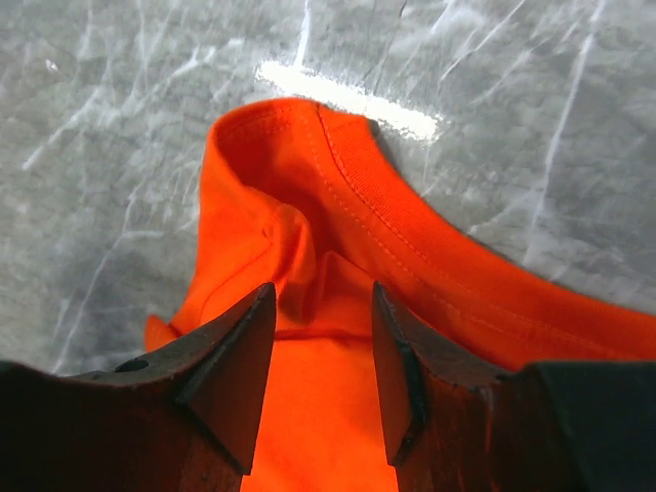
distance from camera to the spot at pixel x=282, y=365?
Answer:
18 centimeters.
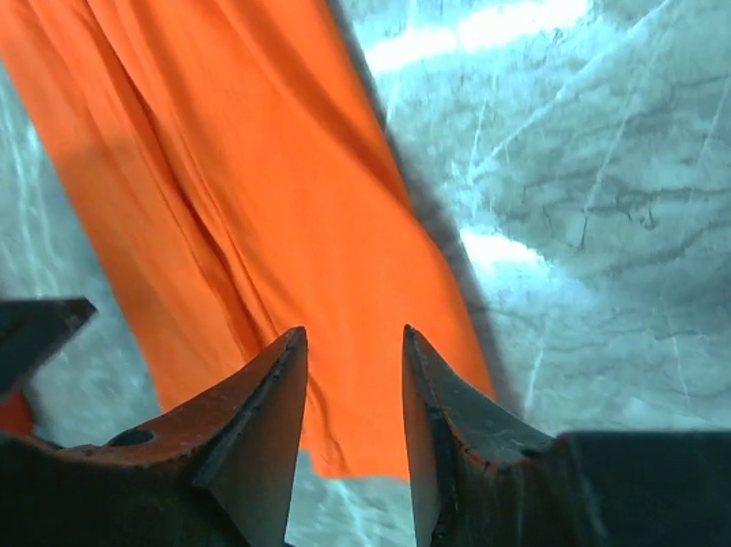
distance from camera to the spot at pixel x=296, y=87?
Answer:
20 centimeters.
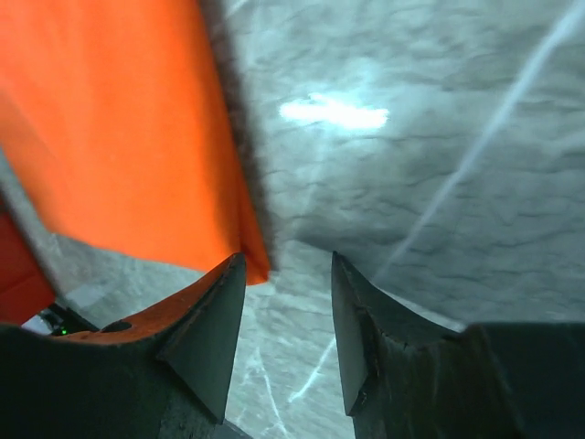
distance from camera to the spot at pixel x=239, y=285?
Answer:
14 centimeters.
